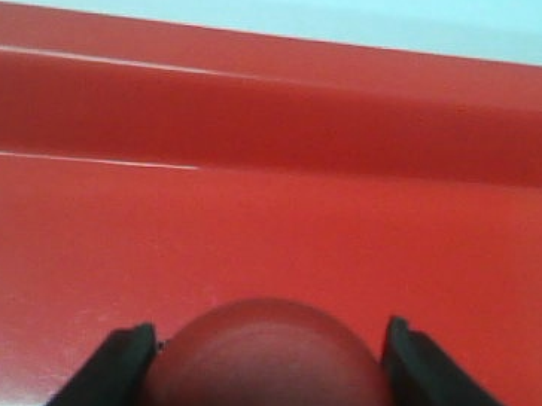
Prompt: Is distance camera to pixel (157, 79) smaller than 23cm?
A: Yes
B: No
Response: A

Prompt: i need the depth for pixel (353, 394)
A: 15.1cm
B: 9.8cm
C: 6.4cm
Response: B

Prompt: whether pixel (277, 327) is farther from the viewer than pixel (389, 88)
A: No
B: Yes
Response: A

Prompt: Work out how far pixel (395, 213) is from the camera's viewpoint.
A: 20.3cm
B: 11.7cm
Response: A

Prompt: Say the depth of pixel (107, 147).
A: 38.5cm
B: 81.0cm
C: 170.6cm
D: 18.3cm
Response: D

